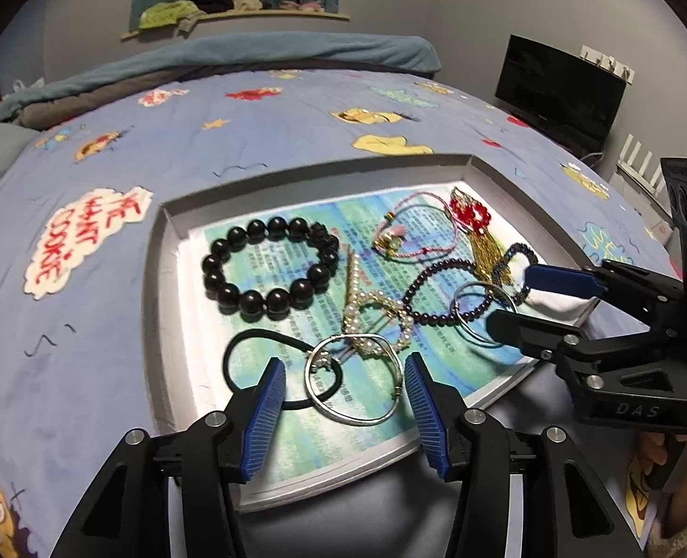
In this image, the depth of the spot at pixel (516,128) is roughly 22.8 in.
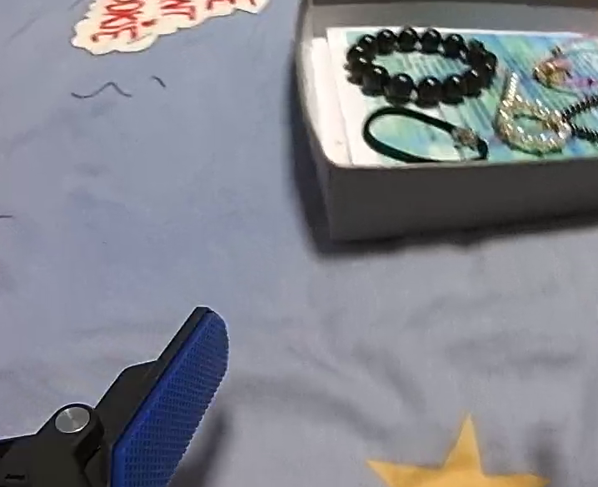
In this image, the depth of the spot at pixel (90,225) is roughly 8.1 in.
